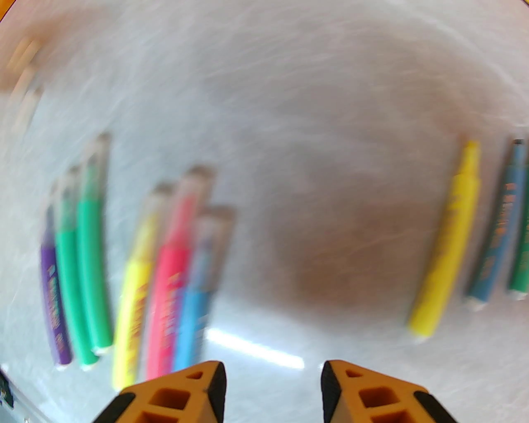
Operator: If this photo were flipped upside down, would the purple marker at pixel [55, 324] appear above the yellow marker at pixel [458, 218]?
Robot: Yes
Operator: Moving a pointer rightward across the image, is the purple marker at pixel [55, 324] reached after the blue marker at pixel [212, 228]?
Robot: No
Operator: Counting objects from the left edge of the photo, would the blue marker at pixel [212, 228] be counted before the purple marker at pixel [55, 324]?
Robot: No
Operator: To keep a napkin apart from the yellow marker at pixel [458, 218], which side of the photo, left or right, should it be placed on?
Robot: Left
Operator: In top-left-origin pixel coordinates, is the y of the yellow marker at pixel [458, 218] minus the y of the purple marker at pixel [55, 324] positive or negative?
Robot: Negative
